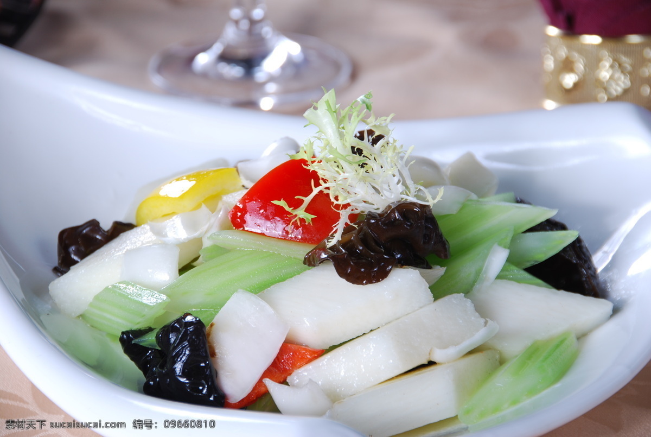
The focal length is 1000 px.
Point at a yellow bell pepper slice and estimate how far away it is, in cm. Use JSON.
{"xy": [189, 193], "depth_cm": 32.0}
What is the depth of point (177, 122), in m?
0.377
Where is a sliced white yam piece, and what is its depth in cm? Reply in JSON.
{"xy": [390, 347], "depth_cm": 26.3}
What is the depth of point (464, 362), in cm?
26.5
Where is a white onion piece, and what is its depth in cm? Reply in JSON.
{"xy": [299, 398], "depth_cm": 25.4}
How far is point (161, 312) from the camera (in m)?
0.283
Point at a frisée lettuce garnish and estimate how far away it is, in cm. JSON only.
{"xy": [355, 163], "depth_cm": 27.7}
